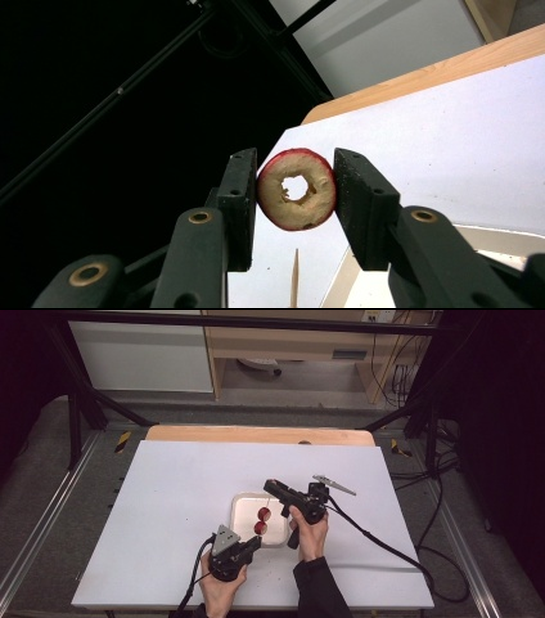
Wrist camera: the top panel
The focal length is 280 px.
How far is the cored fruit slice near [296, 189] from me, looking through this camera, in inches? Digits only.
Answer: 16.7
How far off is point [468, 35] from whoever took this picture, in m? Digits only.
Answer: 1.210
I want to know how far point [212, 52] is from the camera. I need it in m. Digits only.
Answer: 1.379
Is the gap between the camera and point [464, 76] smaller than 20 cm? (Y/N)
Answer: N
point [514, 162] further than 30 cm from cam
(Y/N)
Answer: N
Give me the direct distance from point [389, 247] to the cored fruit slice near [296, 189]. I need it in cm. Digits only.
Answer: 35.7
